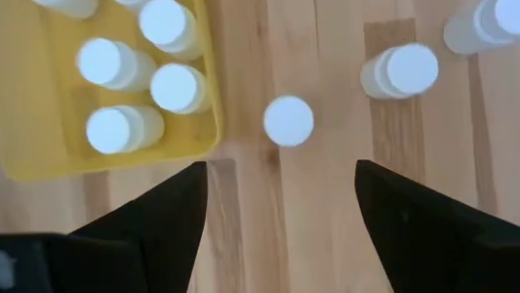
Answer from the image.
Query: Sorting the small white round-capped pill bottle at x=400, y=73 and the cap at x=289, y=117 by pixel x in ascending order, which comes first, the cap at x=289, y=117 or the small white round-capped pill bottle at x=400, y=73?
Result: The cap
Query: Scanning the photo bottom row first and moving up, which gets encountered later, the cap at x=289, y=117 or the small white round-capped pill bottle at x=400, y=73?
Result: The small white round-capped pill bottle
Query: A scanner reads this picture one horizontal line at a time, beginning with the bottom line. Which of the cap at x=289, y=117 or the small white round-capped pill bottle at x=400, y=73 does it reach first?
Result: The cap
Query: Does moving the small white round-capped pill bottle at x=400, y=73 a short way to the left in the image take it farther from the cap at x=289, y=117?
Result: No
